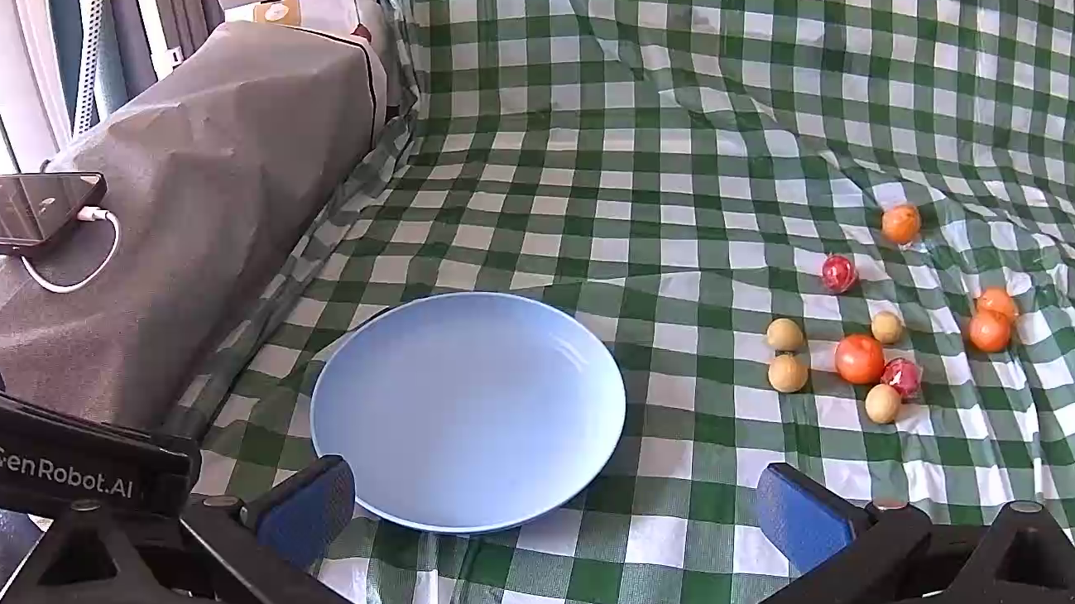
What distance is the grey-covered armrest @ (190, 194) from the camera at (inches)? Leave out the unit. 14.5
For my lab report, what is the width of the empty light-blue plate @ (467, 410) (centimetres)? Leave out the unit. 18.9
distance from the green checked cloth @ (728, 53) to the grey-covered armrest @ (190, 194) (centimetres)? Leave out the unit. 54.5
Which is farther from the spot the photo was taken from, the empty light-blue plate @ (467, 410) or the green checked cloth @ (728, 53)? green checked cloth
